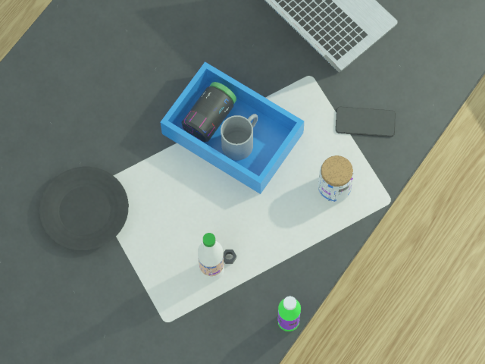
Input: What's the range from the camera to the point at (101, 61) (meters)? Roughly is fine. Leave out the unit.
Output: 3.7
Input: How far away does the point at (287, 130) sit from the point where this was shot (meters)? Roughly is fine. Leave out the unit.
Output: 3.6
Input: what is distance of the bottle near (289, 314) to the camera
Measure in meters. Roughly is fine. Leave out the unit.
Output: 3.3
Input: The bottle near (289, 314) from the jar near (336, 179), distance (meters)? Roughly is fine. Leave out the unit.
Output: 0.4
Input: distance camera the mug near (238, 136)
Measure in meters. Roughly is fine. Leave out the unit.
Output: 3.6
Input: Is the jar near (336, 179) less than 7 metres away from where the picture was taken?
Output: Yes
